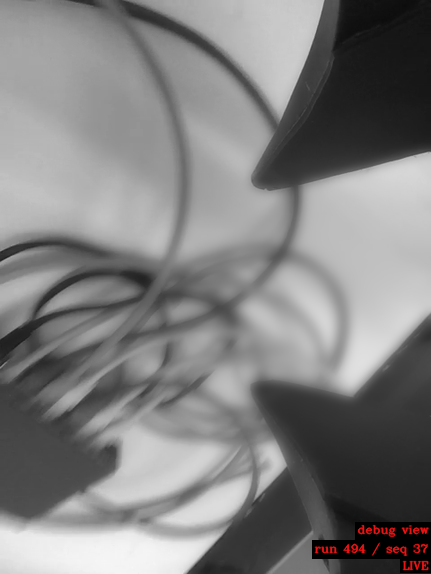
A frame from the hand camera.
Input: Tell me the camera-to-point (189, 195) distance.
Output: 23.3 centimetres
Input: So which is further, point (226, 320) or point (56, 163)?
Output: point (226, 320)
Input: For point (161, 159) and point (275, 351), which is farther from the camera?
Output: point (275, 351)
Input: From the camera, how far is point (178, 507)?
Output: 37.7 centimetres
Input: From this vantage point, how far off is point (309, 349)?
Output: 32.5 centimetres
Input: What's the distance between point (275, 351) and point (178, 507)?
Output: 22.2 centimetres
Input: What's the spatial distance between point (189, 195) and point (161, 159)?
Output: 2.9 centimetres
